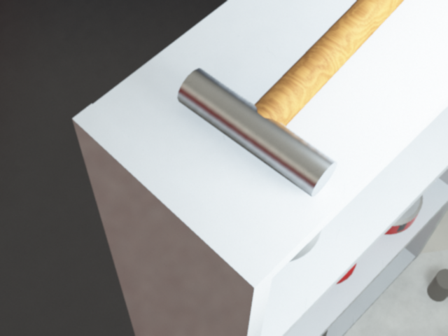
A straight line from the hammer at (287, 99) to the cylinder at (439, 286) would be 72.0 cm long.
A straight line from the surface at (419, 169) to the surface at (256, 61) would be 28.3 cm long.
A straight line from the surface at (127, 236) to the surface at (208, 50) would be 17.0 cm long.
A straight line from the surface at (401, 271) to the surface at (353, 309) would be 10.0 cm long.
